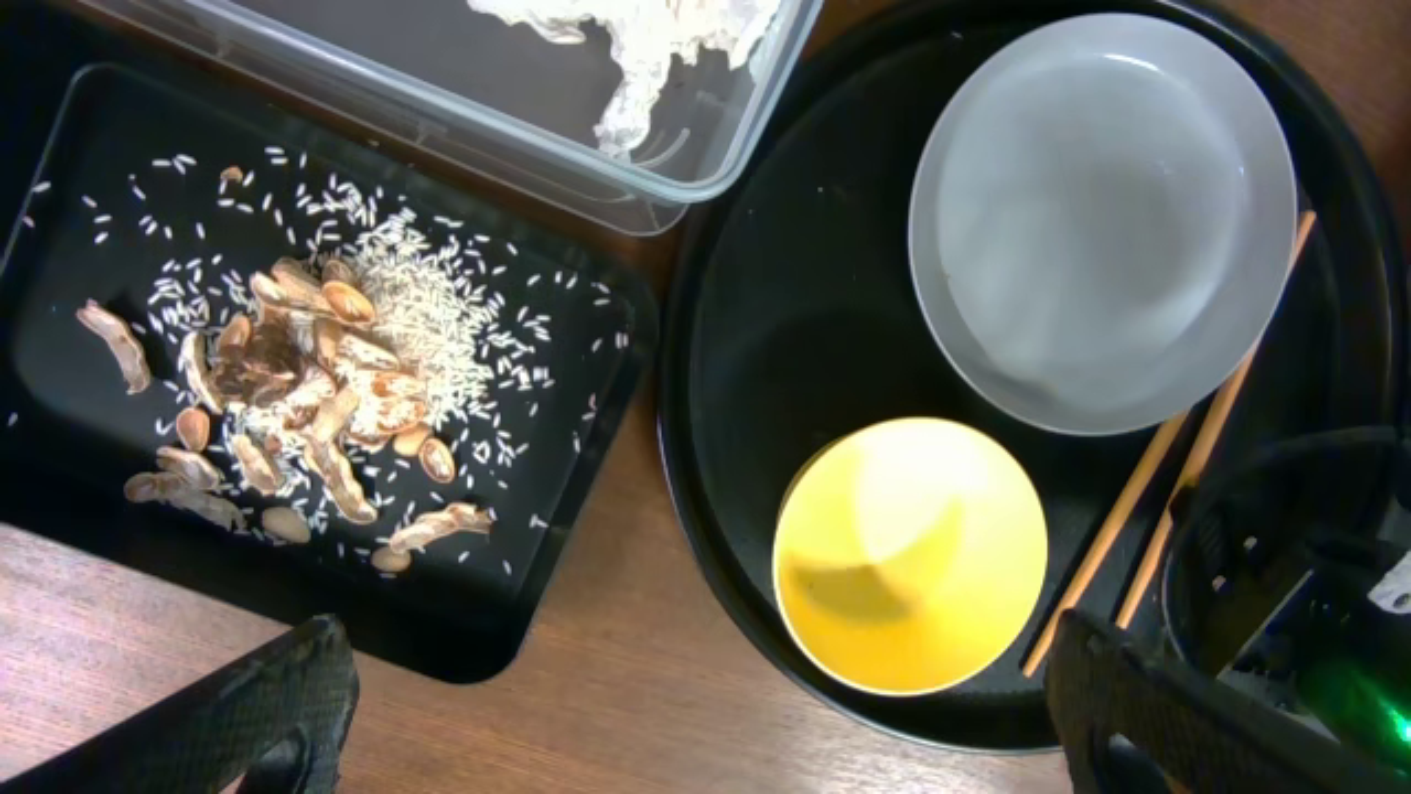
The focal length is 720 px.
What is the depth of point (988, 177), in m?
0.33
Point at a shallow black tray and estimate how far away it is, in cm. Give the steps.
Position in the image: (437, 618)
Endpoints: (161, 575), (346, 141)
Size in the image = sqrt((346 - 161)**2 + (575 - 141)**2) = 472 px
Real size ~ 19.5 cm
Distance = focal length * real size / size in the image = 720 * 19.5 / 472 = 29.7 cm
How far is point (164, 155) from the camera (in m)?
0.29
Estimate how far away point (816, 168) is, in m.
0.33
